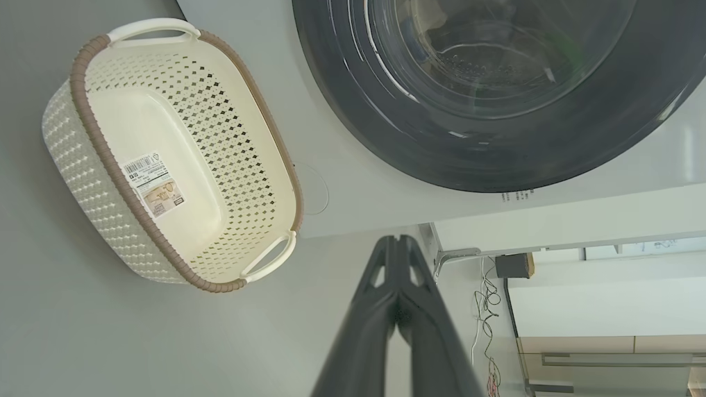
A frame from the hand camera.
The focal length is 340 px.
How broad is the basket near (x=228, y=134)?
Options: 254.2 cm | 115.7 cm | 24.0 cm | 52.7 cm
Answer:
24.0 cm
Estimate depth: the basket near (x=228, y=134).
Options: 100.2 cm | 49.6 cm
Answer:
49.6 cm
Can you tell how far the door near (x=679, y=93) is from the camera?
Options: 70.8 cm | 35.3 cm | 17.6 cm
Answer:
35.3 cm
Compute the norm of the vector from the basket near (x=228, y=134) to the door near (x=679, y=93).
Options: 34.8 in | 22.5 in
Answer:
22.5 in
